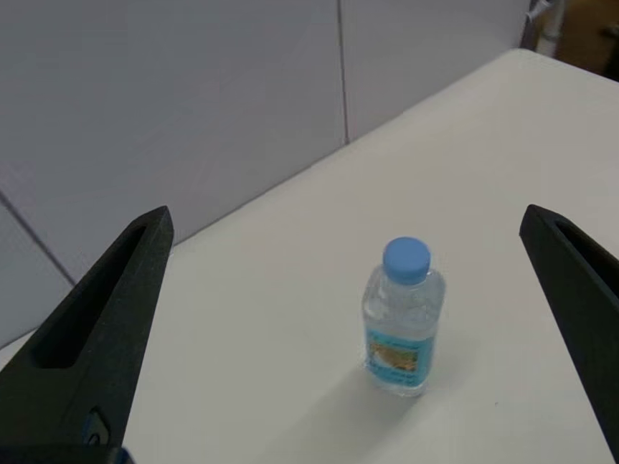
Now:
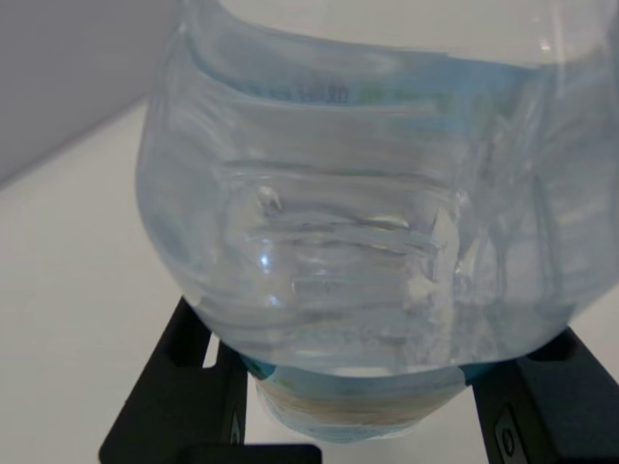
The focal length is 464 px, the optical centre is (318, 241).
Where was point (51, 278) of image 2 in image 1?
[247, 280]
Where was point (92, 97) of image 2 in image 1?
[265, 178]
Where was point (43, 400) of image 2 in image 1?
[250, 340]
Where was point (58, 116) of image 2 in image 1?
[247, 188]
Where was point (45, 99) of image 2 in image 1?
[244, 180]
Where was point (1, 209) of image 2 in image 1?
[214, 239]
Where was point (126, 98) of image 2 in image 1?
[282, 177]
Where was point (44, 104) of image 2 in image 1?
[243, 182]
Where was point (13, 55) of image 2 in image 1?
[235, 159]
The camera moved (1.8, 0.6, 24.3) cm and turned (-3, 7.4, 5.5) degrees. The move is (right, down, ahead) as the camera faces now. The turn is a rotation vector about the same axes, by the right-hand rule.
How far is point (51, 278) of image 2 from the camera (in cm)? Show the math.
Match in image 1: (247, 280)
Lens distortion: small
Corrected for the turn = (247, 280) rotated by (3, -7.4, -5.5) degrees = (188, 266)
Shift in x = 188 - 51 = 137 px
Pixels from centre = 188 - 318 = -130 px
Depth = (focal length × move right - pixels from centre × move ahead) / shift = (464 × 1.8 - (-130) × 24.3) / 137 = (835.2 - (-3159)) / 137 = 3994.2 / 137 = 29.2 cm
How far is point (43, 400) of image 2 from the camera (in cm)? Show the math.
Match in image 1: (250, 340)
Lens distortion: small
Corrected for the turn = (250, 340) rotated by (3, -7.4, -5.5) degrees = (197, 326)
Shift in x = 197 - 43 = 154 px
Pixels from centre = 197 - 318 = -121 px
Depth = (focal length × move right - pixels from centre × move ahead) / shift = (464 × 1.8 - (-121) × 24.3) / 154 = (835.2 - (-2940.3)) / 154 = 3775.5 / 154 = 24.5 cm
